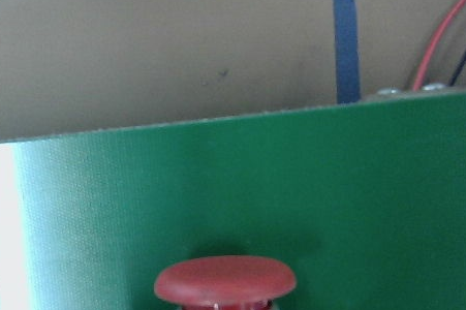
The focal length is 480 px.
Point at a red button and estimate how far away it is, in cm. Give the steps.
Pixel: (231, 286)
Opposite edges: (155, 288), (293, 288)
Apparent size = 293 - 155 = 138 px
Real size ~ 4.0 cm
Distance = focal length * real size / apparent size = 480 * 4.0 / 138 = 13.9 cm
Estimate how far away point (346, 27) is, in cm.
21.7
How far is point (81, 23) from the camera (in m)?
0.225
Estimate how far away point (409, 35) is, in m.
0.215
